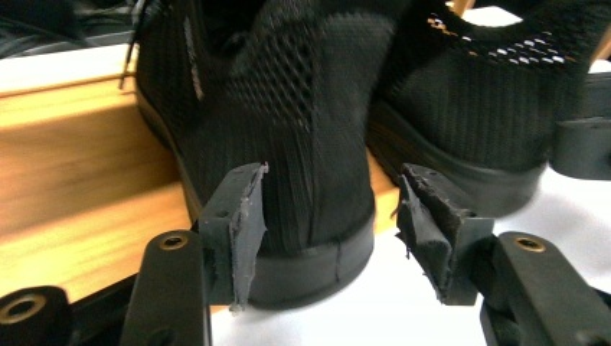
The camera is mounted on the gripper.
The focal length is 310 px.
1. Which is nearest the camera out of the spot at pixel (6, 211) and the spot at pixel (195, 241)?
The spot at pixel (195, 241).
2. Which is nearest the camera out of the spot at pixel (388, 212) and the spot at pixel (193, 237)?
The spot at pixel (193, 237).
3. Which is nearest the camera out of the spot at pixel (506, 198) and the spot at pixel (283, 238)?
The spot at pixel (283, 238).
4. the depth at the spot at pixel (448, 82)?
0.172 meters.
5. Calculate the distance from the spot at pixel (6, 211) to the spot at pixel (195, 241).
0.169 meters.
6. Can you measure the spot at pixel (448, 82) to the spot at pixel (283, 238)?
0.127 meters.
